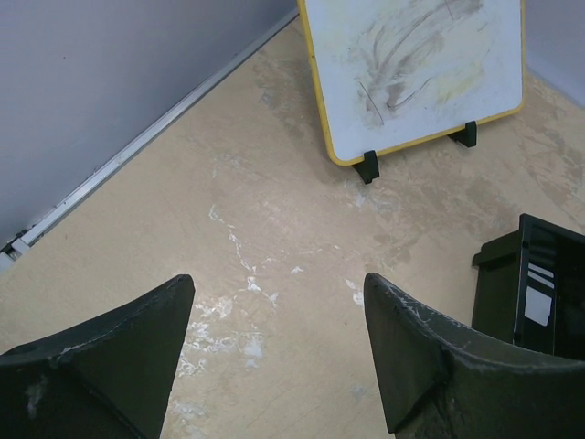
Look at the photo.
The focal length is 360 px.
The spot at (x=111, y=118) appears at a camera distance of 381 mm.
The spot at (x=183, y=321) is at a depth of 134 mm.
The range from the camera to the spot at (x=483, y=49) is 426 mm.
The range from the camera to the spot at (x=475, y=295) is 398 mm.
